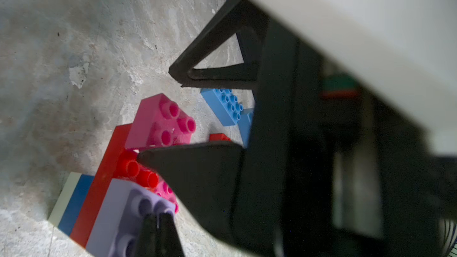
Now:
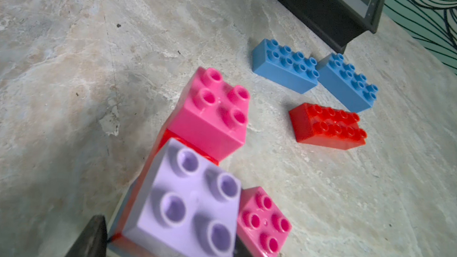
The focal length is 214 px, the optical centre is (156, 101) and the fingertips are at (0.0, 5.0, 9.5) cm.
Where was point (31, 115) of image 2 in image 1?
[7, 30]
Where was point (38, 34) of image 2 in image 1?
out of view
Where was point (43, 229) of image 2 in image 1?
out of view
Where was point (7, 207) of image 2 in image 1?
out of view
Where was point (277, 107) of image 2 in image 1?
[204, 127]
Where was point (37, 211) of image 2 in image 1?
out of view
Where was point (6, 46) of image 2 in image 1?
out of view
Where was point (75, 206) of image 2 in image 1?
[22, 130]
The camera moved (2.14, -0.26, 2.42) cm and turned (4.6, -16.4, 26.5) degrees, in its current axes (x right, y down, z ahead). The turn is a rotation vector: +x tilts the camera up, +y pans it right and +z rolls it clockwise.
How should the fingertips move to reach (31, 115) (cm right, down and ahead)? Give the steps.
In image 1: (7, 30)
Lens distortion: small
Corrected for the turn = (7, 30) rotated by (-4.6, 16.4, -26.5) degrees = (75, 106)
Shift in x = 75 - 31 = 44 px
Pixels from centre = 75 - 156 = -81 px
Depth = (focal length · move right - pixels from centre · move ahead) / shift = (214 · 2.14 - (-81) · 2.42) / 44 = (457.96 - (-196.02)) / 44 = 653.98 / 44 = 14.9 cm
Right of the camera = (x - centre x) · depth / focal length = (31 - 156) · 14.9 / 214 = -8.7 cm
Down from the camera = (y - centre y) · depth / focal length = (115 - 101) · 14.9 / 214 = 1.0 cm
From the fingertips = (right, down, depth) - fingertips = (-8.7, 1.0, 14.9) - (0.0, 5.0, 9.5) = (-8.7, -4.0, 5.4) cm
Between the fingers? no
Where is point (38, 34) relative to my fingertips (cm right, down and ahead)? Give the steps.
In image 1: out of view, so can't triangulate
Depth ≈ 17.1 cm
Right of the camera ≈ -9.4 cm
Down from the camera ≈ -5.0 cm
From the fingertips = (right, down, depth) - fingertips = (-9.4, -5.0, 17.1) - (0.0, 5.0, 9.5) = (-9.4, -10.0, 7.6) cm
Between the fingers? no
